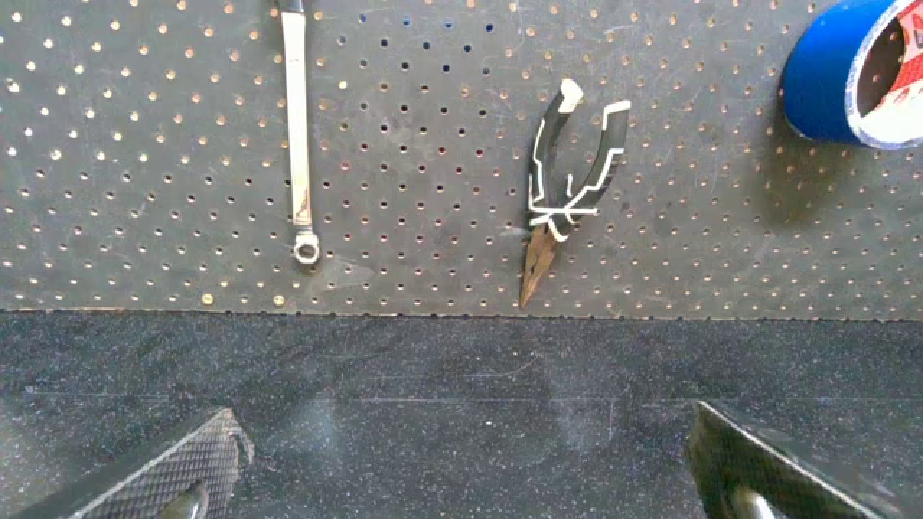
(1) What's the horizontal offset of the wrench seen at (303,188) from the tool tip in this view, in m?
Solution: 0.115 meters to the left
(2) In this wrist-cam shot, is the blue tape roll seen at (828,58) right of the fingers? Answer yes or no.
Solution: Yes
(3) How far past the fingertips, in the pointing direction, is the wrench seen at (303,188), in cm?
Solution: 22.8 centimeters
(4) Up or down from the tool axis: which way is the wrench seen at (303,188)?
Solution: Down
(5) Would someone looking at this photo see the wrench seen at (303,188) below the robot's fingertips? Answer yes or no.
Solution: No
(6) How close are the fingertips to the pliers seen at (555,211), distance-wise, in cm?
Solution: 25.3 centimeters
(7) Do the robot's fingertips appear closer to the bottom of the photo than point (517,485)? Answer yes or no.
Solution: No
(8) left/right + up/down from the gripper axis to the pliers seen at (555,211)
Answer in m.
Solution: 0.057 meters to the right; 0.041 meters down
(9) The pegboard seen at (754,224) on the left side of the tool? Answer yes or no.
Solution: No
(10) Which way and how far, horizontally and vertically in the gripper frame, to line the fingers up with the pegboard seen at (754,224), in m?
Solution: 0.218 meters to the right; 0.061 meters down
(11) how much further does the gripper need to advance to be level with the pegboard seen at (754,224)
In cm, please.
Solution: 27.9 centimeters
